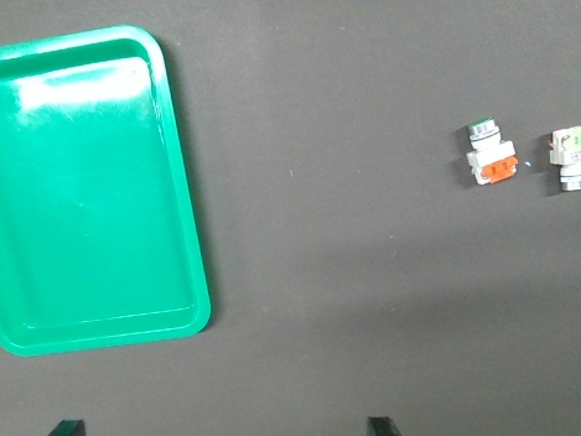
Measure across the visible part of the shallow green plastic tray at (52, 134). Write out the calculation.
Physical span: about 32.9 cm
Edge pixels: (32, 41), (90, 347)
Span in pixels = sqrt((90 - 32)^2 + (347 - 41)^2) = 311 px
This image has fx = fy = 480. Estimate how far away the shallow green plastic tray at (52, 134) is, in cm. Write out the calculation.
Depth = focal length * physical span / span in pixels = 480 * 32.9 / 311 = 50.8 cm
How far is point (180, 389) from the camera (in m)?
0.60
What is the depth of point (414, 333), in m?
0.57
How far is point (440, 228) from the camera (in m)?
0.53
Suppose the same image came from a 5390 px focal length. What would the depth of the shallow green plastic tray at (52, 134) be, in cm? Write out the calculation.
Depth = focal length * physical span / span in pixels = 5390 * 32.9 / 311 = 570.2 cm
